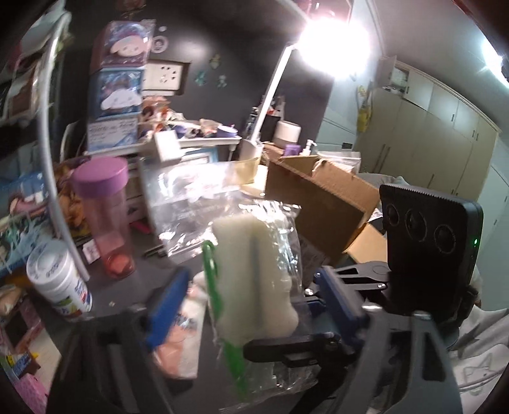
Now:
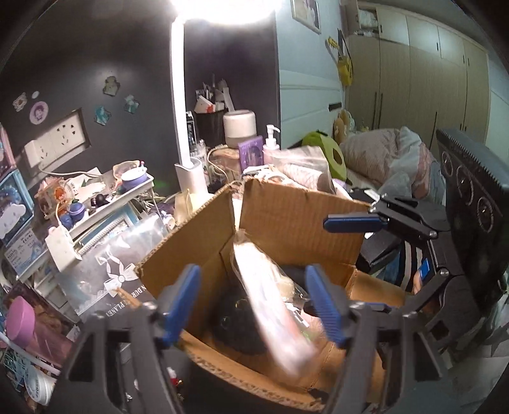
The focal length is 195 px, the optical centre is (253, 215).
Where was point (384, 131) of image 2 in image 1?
[382, 176]
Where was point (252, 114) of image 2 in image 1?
[299, 127]
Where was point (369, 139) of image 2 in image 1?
[368, 178]
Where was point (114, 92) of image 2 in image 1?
[215, 66]
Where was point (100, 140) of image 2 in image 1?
[190, 95]
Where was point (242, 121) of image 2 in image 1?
[292, 130]
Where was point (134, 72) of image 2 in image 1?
[232, 60]
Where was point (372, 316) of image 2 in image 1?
on the gripper
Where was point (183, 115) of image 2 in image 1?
[266, 108]
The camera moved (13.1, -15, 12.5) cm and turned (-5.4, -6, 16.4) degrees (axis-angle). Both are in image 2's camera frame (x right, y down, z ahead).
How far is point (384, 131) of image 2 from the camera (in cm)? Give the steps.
Same point in image 1: (382, 176)
Lens distortion: too large to triangulate
Depth by eye ≈ 92.6 cm
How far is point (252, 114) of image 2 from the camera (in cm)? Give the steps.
Same point in image 1: (299, 127)
Lens distortion: too large to triangulate
Depth by eye ≈ 47.3 cm
